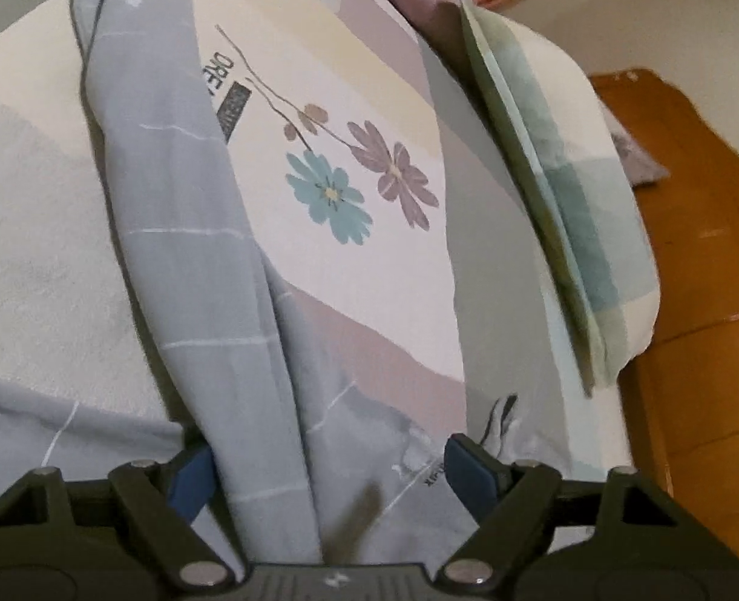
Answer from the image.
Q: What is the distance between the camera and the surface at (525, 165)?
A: around 0.694 m
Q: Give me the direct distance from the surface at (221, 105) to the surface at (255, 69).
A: around 0.060 m
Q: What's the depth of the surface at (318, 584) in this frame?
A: around 0.056 m
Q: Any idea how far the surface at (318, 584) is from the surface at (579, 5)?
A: around 2.834 m
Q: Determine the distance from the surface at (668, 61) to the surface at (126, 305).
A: around 2.380 m
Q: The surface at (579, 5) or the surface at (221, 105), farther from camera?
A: the surface at (579, 5)
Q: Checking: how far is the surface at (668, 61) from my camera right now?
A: around 1.571 m
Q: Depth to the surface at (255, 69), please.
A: around 0.268 m
